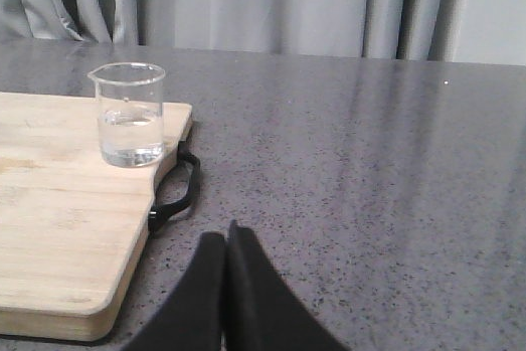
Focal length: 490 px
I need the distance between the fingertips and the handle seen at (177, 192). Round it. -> Approximately 9 inches
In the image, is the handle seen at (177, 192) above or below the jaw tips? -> Above
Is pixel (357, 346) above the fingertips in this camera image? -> No
